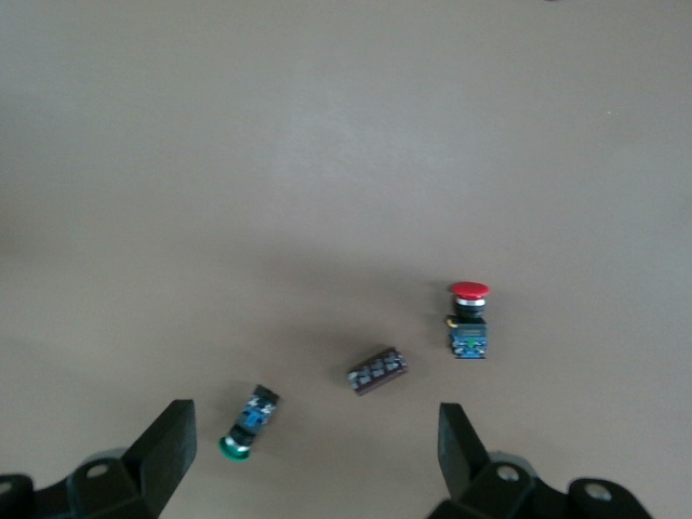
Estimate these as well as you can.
Along the viewing direction, how far away is the point at [318, 56]?
434 millimeters.
what depth is the point at [330, 132] at
445 millimeters.
What's the as-the-crow-flies distance from the point at [119, 199] to the point at [52, 196]?
77 millimeters.
What's the distance to the point at [65, 393] from the camera position?
499 millimeters.
Estimate how far from the lens the point at [474, 345] is.
447 millimeters.
Report the depth value at the point at [133, 327].
484 millimeters.
From where this photo was taken, how far away is the point at [119, 199]?
462 millimeters.
I want to know how far the point at [52, 196] is from the camera.
464 millimeters.
